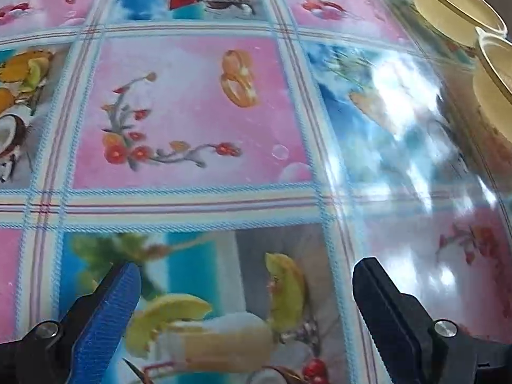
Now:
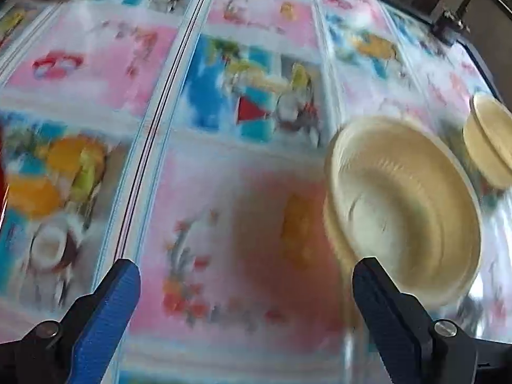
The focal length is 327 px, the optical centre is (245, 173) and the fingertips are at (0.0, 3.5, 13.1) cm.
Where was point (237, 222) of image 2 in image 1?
[175, 78]
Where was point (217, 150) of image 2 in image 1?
[151, 31]
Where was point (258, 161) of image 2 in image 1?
[191, 32]
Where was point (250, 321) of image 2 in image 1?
[198, 159]
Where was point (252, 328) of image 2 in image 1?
[201, 165]
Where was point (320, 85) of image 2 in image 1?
out of view
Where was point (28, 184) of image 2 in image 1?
out of view
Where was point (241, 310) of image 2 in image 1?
[187, 150]
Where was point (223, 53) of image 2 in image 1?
out of view
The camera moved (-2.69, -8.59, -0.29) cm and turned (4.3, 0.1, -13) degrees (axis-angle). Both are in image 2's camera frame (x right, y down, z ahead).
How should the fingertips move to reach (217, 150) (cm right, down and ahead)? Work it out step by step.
Match in image 1: (151, 31)
Lens distortion: too large to triangulate
Depth ≈ 23.1 cm
Right of the camera = (x - centre x) · depth / focal length = (217 - 245) · 23.1 / 327 = -2.0 cm
Down from the camera = (y - centre y) · depth / focal length = (150 - 173) · 23.1 / 327 = -1.6 cm
Offset = (right, down, depth) - fingertips = (-2.0, -1.6, 23.1) - (0.0, 3.5, 13.1) = (-2.0, -5.1, 10.0) cm
Between the fingers? no
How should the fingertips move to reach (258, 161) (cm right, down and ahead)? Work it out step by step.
Match in image 1: (191, 32)
Lens distortion: too large to triangulate
Depth ≈ 23.5 cm
Right of the camera = (x - centre x) · depth / focal length = (258 - 245) · 23.5 / 327 = 0.9 cm
Down from the camera = (y - centre y) · depth / focal length = (161 - 173) · 23.5 / 327 = -0.9 cm
Offset = (right, down, depth) - fingertips = (0.9, -0.9, 23.5) - (0.0, 3.5, 13.1) = (0.9, -4.4, 10.4) cm
Between the fingers? no
